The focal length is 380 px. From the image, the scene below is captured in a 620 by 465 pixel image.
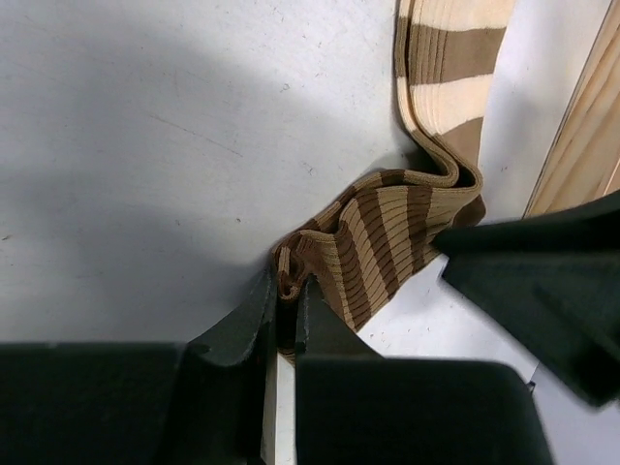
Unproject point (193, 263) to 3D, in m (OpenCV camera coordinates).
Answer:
(-0.039, 0.010, 0.129)

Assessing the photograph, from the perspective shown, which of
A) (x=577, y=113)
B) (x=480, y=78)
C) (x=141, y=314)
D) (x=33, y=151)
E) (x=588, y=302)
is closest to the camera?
(x=33, y=151)

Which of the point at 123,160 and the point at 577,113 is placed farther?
the point at 577,113

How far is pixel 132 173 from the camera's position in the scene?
106 millimetres

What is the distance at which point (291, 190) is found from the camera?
0.146 meters

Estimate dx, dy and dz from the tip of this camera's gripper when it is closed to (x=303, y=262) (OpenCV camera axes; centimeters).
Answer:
(0.4, -0.7, 0.3)

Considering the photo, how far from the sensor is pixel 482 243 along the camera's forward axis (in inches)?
7.29

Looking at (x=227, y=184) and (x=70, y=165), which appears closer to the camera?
(x=70, y=165)

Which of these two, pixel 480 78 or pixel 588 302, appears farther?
pixel 480 78

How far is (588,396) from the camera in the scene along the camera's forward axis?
15.1cm

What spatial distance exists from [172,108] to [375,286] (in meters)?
0.127

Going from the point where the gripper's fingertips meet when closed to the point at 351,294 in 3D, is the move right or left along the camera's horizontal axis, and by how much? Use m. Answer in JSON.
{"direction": "right", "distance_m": 0.026}

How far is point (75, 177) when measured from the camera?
0.317 feet

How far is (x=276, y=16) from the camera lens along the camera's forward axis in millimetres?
118

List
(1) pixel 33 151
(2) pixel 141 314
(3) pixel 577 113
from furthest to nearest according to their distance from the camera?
(3) pixel 577 113 > (2) pixel 141 314 > (1) pixel 33 151

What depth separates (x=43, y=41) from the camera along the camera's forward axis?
0.274 feet

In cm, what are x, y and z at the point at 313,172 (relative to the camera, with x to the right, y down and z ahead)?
(0.2, -2.5, 15.1)

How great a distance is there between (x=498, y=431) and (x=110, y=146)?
10.4cm

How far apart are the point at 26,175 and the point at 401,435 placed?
101 mm

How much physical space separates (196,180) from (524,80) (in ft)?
0.768

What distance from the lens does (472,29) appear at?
178 mm

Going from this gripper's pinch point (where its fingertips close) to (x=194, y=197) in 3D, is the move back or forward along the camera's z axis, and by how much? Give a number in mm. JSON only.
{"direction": "back", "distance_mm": 29}

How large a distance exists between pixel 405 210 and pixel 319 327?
11.1 centimetres

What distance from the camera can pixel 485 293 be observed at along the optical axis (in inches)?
6.24

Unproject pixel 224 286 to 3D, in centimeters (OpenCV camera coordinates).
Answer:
(-3.1, 1.9, 14.1)

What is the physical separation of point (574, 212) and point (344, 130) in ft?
0.393

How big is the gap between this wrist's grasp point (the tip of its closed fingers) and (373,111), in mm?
79
